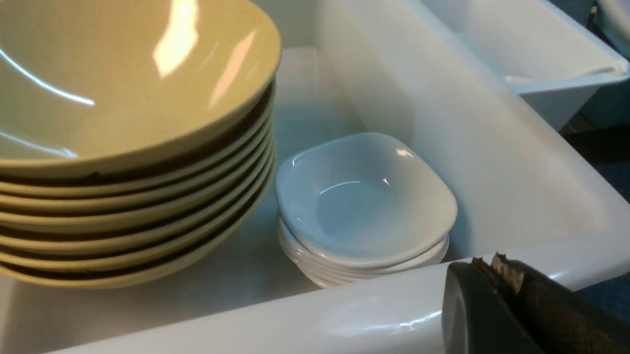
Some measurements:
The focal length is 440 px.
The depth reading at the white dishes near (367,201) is 36 centimeters.
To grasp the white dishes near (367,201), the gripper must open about 12 centimeters.
